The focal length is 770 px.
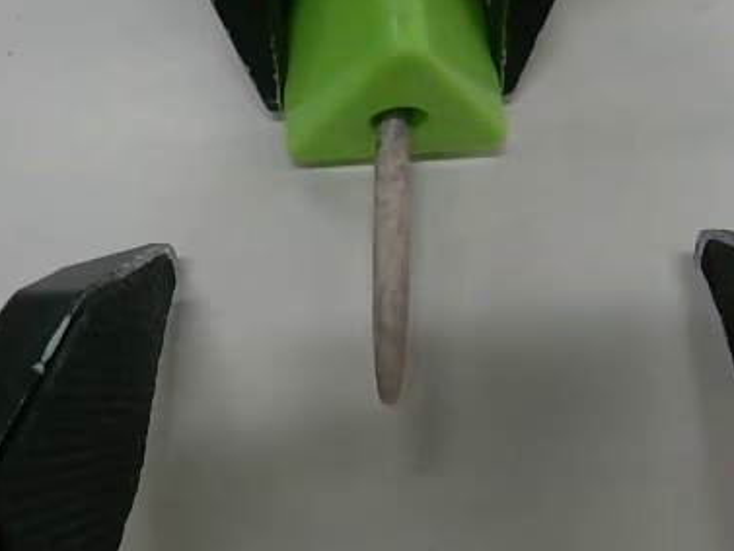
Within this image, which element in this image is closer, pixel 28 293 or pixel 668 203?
pixel 28 293

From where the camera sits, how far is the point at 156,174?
110 millimetres

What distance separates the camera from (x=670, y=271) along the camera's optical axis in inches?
4.22

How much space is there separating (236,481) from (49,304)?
39 millimetres

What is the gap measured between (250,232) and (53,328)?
0.137 ft

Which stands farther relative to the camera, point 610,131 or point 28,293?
point 610,131

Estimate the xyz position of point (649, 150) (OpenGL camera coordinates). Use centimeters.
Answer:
(4.2, 1.8, -11.1)

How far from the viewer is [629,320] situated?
0.346ft

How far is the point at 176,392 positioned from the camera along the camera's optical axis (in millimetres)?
103

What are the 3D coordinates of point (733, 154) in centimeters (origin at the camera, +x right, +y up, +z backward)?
(5.4, 1.8, -11.1)

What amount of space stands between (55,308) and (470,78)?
0.186 ft

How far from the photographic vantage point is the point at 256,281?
0.350 feet

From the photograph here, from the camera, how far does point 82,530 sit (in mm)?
73

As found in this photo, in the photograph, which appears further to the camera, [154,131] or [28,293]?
[154,131]

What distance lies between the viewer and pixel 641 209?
0.358 feet

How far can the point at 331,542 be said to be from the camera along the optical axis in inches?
3.91

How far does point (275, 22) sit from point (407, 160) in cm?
2.6

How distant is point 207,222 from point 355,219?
0.069 ft

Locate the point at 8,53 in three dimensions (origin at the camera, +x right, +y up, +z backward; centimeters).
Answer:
(-5.5, 3.4, -11.3)

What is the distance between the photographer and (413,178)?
0.361ft

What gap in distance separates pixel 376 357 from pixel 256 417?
1.8 cm
